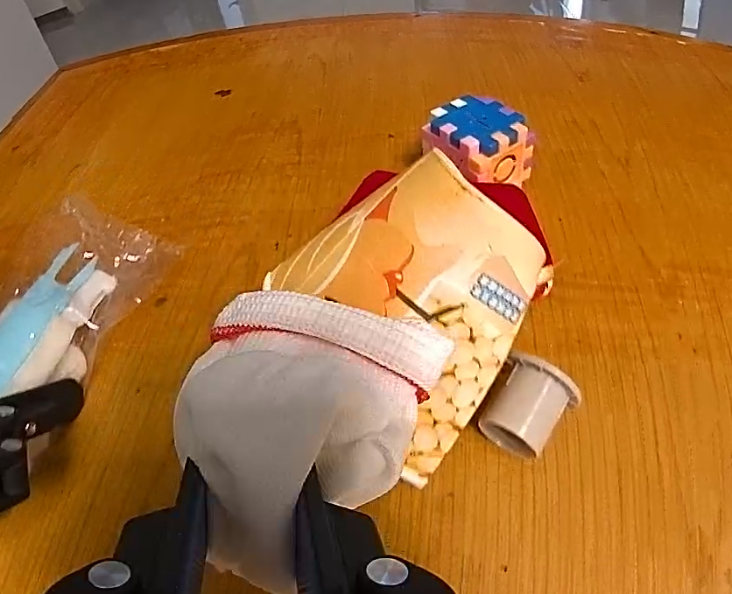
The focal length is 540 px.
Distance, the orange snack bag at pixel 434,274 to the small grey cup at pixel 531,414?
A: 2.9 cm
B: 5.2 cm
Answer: B: 5.2 cm
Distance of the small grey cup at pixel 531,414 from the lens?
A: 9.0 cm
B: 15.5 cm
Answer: B: 15.5 cm
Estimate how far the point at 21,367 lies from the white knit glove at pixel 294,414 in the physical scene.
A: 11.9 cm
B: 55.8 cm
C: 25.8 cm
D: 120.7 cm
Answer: A: 11.9 cm
